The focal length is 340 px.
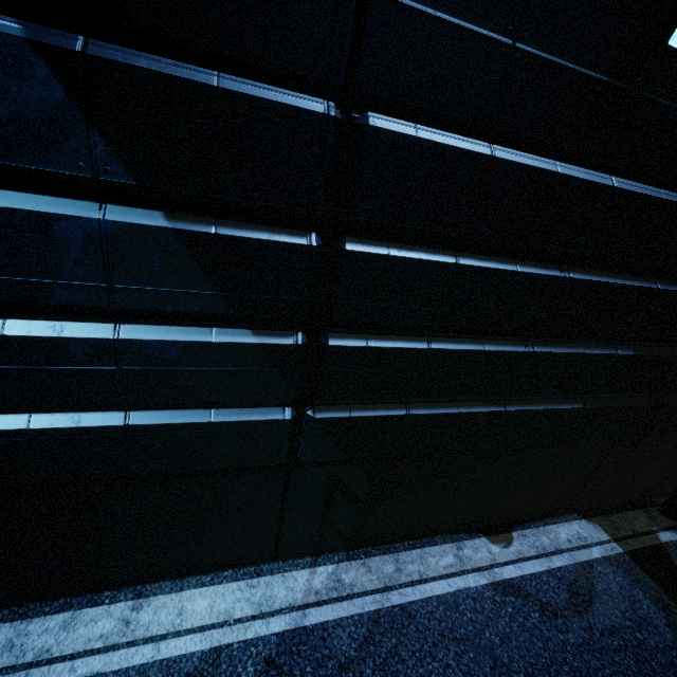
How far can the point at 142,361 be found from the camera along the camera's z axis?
9.68ft

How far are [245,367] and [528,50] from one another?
365 centimetres

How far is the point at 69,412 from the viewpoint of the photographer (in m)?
3.10

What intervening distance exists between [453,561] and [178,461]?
4908 mm

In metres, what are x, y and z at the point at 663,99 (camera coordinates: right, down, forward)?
(3.19, -2.34, 3.32)

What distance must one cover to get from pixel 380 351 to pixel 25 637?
535cm

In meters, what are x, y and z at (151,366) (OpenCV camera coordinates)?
(-1.65, 0.25, 2.99)

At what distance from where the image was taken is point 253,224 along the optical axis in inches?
108

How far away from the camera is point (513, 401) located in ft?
15.3

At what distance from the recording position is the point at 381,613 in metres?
4.86

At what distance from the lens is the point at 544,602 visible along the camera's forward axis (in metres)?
5.39

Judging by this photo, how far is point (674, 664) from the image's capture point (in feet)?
16.1

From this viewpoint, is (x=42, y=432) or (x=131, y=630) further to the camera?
(x=131, y=630)

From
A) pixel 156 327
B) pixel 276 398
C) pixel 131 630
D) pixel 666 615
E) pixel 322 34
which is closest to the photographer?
pixel 322 34

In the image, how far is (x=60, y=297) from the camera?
2.56m

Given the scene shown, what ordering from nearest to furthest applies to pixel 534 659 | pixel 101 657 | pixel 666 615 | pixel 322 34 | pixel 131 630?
pixel 322 34 < pixel 101 657 < pixel 131 630 < pixel 534 659 < pixel 666 615

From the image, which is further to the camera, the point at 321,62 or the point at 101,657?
the point at 101,657

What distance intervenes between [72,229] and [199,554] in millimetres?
4376

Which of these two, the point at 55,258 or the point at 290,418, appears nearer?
the point at 55,258

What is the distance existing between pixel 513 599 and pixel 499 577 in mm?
331

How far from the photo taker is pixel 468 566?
5699 millimetres

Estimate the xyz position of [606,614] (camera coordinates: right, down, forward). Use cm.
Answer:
(428, 439, 540)

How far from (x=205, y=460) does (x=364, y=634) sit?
3372 millimetres
